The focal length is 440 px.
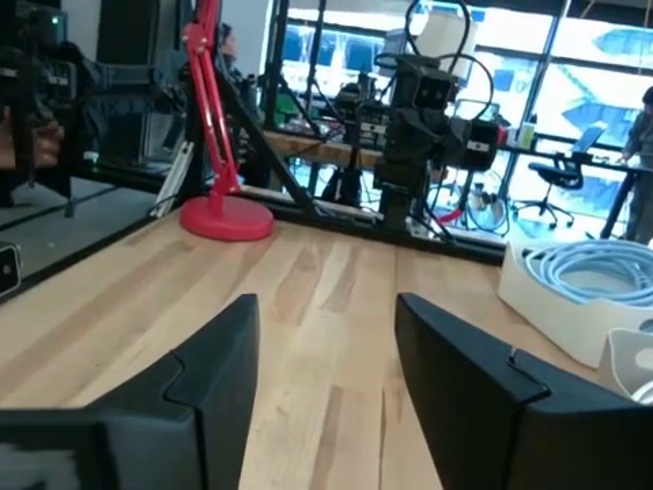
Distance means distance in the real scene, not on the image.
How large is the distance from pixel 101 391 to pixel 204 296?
6.86 inches

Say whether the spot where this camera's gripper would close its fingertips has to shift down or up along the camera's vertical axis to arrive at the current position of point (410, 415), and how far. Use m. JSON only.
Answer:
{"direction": "down", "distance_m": 0.119}

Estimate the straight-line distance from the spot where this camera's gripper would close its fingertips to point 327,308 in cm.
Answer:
39.9

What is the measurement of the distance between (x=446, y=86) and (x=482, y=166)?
0.369 ft

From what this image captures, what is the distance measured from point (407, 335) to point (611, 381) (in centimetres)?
34.0

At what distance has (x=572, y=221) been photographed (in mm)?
4010

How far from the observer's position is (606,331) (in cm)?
47.1

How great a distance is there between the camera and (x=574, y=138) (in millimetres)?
4078

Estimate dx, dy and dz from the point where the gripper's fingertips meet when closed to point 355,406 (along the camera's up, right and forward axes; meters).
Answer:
(-0.112, 0.020, 0.250)

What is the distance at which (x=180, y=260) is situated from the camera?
554 mm

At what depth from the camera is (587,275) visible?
1.975ft

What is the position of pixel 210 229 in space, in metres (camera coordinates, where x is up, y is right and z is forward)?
(0.023, -0.171, 0.639)

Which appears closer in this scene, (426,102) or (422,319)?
(422,319)

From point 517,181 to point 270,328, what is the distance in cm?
403.9

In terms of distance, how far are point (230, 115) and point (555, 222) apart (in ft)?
12.88

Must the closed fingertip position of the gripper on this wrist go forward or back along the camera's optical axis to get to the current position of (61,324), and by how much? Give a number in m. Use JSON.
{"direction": "forward", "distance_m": 0.271}

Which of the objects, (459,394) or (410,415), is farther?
(410,415)

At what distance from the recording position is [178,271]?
525 millimetres

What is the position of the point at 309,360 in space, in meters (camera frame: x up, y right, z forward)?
(-0.106, -0.016, 0.407)

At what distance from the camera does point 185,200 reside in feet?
2.48

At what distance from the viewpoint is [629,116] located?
156.54 inches

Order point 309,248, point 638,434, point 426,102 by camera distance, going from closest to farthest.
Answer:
point 638,434 < point 426,102 < point 309,248

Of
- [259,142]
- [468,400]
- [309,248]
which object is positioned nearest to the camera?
[468,400]

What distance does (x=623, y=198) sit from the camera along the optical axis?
12.691 feet

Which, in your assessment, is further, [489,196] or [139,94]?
[489,196]

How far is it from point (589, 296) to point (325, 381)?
325 mm

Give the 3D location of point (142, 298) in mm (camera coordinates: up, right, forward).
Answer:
(-56, -192, 448)
